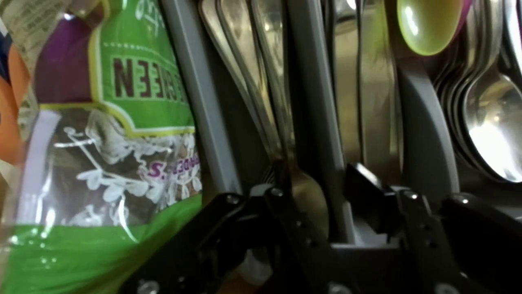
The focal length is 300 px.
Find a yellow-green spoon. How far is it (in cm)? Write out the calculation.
Position in the image: (428, 26)
Edges: (399, 27), (461, 27)
Apparent span = 461 − 399 = 62 px
True span ≈ 3.2 cm
Distance from the camera = focal length × true span / apparent span = 300 × 3.2 / 62 = 15.5 cm
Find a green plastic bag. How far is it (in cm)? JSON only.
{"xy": [142, 90], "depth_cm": 10.7}
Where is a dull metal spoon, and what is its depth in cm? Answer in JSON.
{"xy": [312, 196], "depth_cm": 18.3}
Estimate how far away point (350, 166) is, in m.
0.155
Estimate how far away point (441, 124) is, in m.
0.175
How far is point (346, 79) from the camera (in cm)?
17.7
